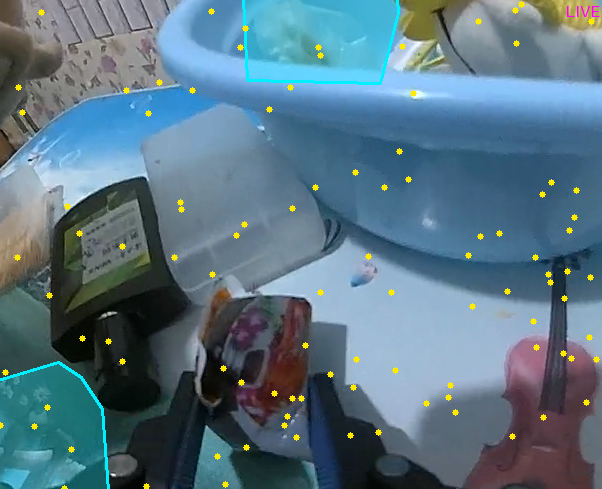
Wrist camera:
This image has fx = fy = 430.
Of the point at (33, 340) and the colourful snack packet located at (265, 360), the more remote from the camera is the point at (33, 340).
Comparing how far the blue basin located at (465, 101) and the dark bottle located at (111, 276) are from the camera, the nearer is the blue basin.
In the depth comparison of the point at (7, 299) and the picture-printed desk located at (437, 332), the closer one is the picture-printed desk located at (437, 332).
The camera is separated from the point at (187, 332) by 0.161 m.
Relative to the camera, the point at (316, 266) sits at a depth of 0.171 m.
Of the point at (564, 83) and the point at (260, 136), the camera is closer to the point at (564, 83).
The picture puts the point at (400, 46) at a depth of 0.244 m.
